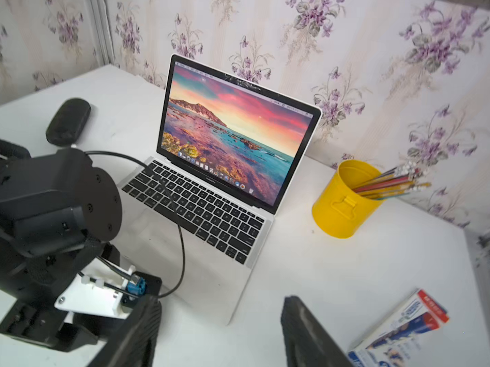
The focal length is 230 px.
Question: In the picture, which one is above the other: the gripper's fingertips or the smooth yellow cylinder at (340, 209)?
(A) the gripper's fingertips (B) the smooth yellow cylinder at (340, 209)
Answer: (B) the smooth yellow cylinder at (340, 209)

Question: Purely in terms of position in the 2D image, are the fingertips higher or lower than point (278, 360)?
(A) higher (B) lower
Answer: (A) higher

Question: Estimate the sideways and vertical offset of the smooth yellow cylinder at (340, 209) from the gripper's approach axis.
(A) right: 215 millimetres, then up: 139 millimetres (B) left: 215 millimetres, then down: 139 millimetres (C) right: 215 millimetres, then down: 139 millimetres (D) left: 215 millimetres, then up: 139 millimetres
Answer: (C) right: 215 millimetres, then down: 139 millimetres

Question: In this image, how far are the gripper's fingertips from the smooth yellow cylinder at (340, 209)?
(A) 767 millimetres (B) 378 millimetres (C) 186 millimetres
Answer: (B) 378 millimetres

